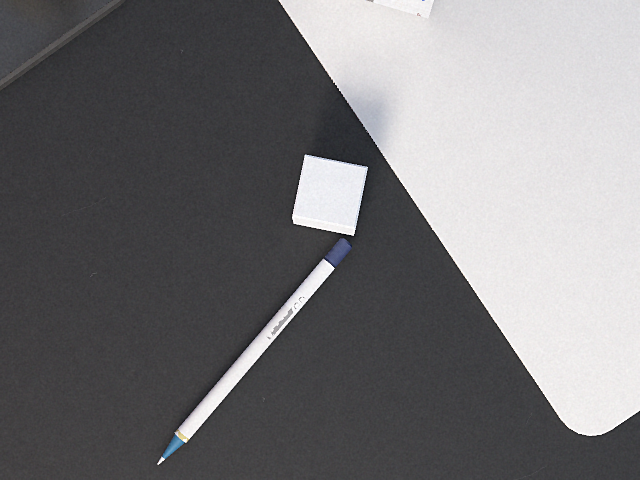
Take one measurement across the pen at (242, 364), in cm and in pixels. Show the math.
True size ≈ 13.2 cm
Opposite edges: (158, 464), (347, 241)
Size in pixels = √((347 - 158)² + (464 - 241)²) = 292 px
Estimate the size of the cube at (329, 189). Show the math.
True size ≈ 3.0 cm
Opposite edges: (322, 228), (336, 161)
Size in pixels = √((336 - 322)² + (228 - 161)²) = 68 px
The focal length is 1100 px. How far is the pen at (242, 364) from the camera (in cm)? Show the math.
Depth = focal length × true size / size in pixels = 1100 × 13.2 / 292 = 49.7 cm
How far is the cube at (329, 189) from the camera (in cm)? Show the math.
Depth = focal length × true size / size in pixels = 1100 × 3.0 / 68 = 48.5 cm
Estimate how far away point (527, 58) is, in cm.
51.6
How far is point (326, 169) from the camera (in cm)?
48.4
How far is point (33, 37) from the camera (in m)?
0.511
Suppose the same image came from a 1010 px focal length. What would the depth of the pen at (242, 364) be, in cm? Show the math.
Depth = focal length × true size / size in pixels = 1010 × 13.2 / 292 = 45.7 cm
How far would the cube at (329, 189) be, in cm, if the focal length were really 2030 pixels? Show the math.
Depth = focal length × true size / size in pixels = 2030 × 3.0 / 68 = 89.6 cm
